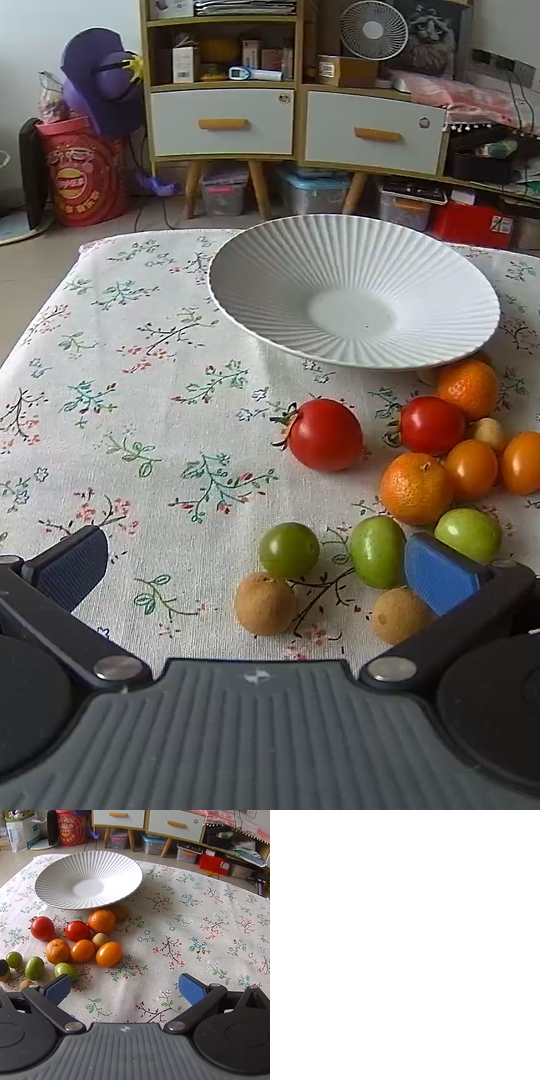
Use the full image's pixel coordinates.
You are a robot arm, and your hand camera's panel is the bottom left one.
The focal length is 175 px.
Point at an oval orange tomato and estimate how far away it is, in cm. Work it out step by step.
Position in the image: (109, 954)
Edge pixels: (95, 961), (121, 948)
Size in pixels = sqrt((121 - 95)^2 + (961 - 948)^2) = 29 px
Physical size ≈ 3.8 cm
Distance from the camera = focal length * physical size / size in pixels = 175 * 3.8 / 29 = 22.9 cm
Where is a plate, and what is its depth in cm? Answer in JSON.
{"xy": [88, 879], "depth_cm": 35.8}
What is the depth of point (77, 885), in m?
0.345
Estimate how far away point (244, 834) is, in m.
0.818
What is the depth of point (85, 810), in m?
1.033
